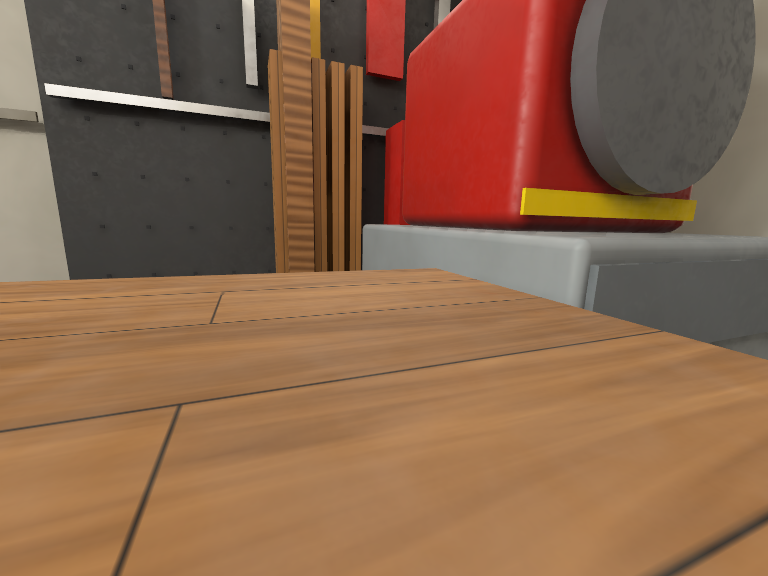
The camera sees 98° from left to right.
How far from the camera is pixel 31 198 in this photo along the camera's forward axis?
1.53m

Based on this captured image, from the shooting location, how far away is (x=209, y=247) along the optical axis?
67.65 inches

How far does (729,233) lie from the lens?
1.40 metres

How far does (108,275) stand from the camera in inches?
62.22

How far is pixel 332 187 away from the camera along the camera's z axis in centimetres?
164.9

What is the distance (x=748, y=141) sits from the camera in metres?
1.33

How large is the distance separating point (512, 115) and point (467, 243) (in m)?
0.32

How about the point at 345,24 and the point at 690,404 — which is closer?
the point at 690,404

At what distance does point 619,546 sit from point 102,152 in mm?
2038

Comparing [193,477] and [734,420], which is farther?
[734,420]

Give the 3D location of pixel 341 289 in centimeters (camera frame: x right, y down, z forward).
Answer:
(-5.8, 0.2, 45.8)

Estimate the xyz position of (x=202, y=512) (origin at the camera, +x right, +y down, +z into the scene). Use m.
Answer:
(-0.059, 0.073, 0.108)

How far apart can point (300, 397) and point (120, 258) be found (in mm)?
1868

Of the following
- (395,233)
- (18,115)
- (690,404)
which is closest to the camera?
(690,404)

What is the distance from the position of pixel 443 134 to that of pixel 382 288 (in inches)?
31.05

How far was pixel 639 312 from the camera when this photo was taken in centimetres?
55.8

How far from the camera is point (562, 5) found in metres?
0.72

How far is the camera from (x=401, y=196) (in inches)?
67.09

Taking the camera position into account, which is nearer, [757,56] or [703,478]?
[703,478]

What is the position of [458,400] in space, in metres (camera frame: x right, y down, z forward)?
(0.040, 0.061, 0.180)

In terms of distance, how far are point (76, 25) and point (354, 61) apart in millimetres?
1193

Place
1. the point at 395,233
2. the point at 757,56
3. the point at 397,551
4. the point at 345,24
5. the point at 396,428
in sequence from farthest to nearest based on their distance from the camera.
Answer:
the point at 345,24
the point at 757,56
the point at 395,233
the point at 396,428
the point at 397,551

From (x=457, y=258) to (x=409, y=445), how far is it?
2.308ft
